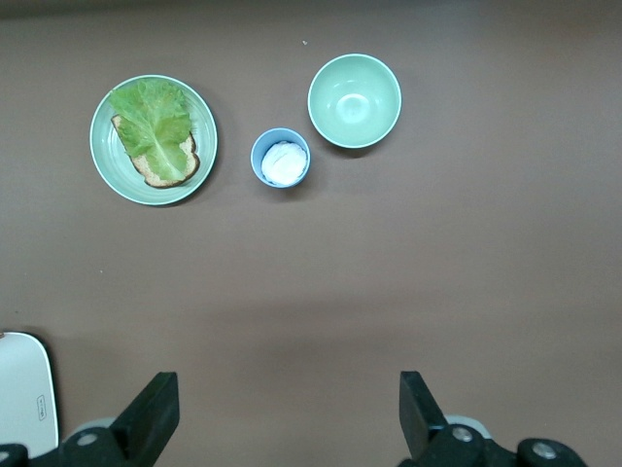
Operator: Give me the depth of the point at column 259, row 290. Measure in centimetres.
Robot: about 61.5 centimetres
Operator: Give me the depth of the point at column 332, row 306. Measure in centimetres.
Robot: about 61.4 centimetres
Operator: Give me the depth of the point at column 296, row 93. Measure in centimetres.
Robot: about 59.5 centimetres
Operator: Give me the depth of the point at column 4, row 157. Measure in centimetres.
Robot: about 61.2 centimetres
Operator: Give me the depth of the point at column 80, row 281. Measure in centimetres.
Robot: about 62.2 centimetres
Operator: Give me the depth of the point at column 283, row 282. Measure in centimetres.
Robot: about 61.3 centimetres
